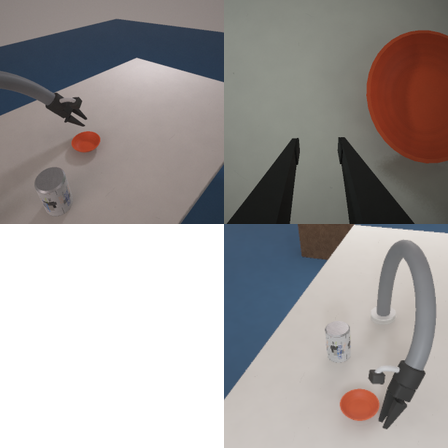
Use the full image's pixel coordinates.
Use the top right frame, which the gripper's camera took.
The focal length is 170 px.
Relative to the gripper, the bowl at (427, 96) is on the right.
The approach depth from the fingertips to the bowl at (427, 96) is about 0.017 m.
